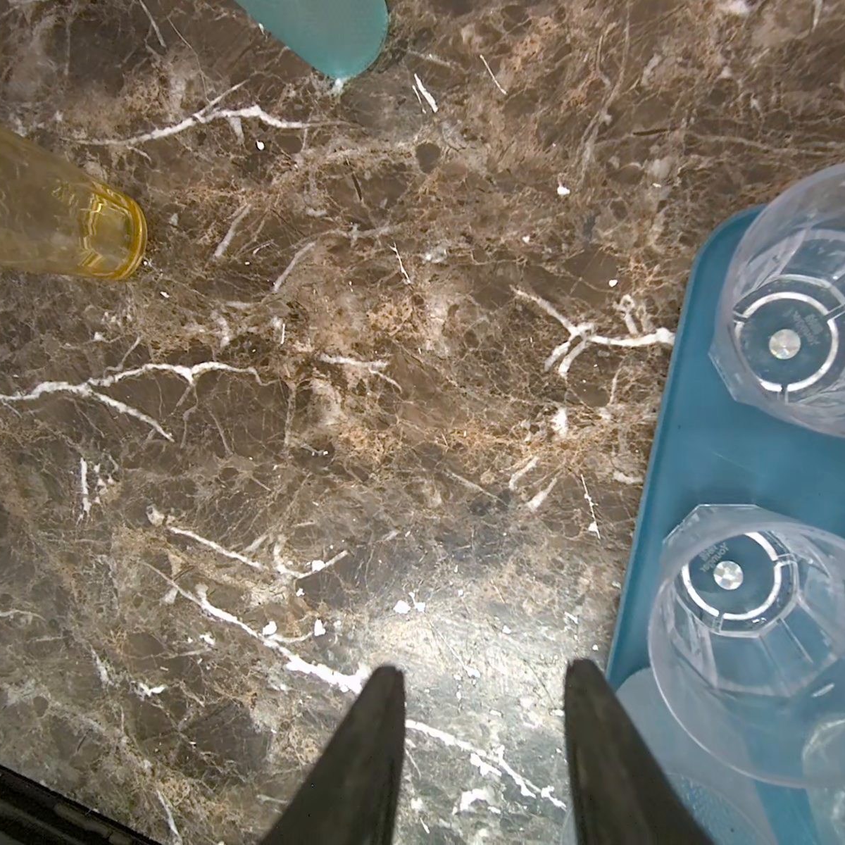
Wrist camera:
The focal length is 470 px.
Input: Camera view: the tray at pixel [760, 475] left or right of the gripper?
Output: right
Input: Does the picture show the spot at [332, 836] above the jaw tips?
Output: no
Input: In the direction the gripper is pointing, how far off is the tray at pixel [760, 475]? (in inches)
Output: approx. 6 inches
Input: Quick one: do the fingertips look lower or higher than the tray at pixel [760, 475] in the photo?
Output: lower
